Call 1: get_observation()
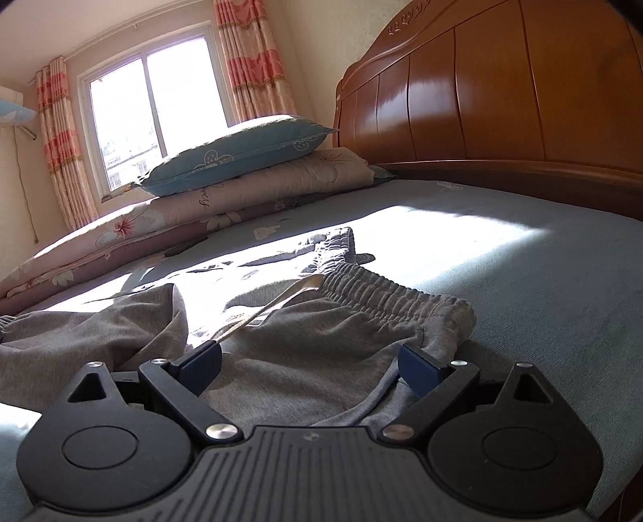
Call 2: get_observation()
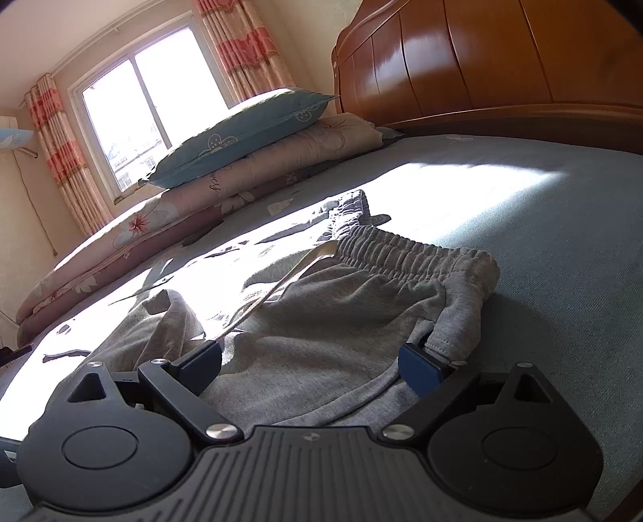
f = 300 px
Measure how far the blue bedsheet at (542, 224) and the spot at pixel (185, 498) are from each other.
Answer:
About 29.2 cm
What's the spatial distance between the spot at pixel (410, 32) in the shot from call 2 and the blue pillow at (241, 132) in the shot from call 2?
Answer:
About 64.1 cm
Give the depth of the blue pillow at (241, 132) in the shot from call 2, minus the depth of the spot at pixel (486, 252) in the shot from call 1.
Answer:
58.4 cm
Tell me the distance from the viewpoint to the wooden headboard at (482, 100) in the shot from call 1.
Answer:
About 51.9 cm
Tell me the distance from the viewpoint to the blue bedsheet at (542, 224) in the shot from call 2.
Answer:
About 20.3 cm
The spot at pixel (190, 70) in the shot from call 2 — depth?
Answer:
About 208.8 cm
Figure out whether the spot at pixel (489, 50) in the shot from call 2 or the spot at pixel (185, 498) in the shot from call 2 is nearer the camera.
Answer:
The spot at pixel (185, 498) in the shot from call 2
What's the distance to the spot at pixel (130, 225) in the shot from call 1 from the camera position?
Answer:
About 91.2 cm
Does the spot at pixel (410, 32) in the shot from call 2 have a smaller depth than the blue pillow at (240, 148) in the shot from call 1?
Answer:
Yep
